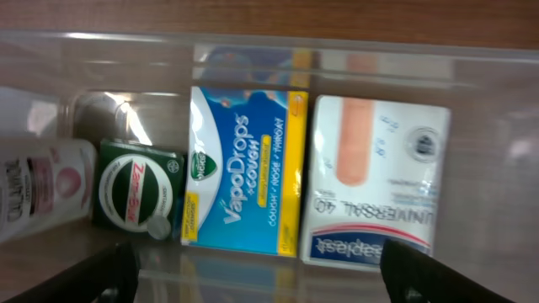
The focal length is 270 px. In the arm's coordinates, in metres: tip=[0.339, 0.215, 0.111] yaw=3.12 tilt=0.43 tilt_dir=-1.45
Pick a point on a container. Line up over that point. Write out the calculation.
Container: pixel (114, 77)
Spot straight below the gripper: (276, 201)
Offset right in the image ≈ -0.137 m
Offset up in the image ≈ 0.097 m
Image right, in the arm's axes = (cos(yaw), sin(yaw)) = (cos(3.12), sin(3.12)) = (-1.000, 0.022)
Image up, in the arm's axes = (-sin(yaw), cos(yaw)) = (-0.022, -1.000)
Move = offset right × image right + offset up × image up = -0.137 × (-1.000, 0.022) + 0.097 × (-0.022, -1.000) = (0.135, -0.100) m
Target = tip + move = (0.339, 0.215) + (0.135, -0.100) = (0.474, 0.115) m
Distance to move = √(0.135² + (-0.100)²) = 0.168 m
Lined up before moving (within 0.02 m)? 0.168 ≥ 0.02, so no
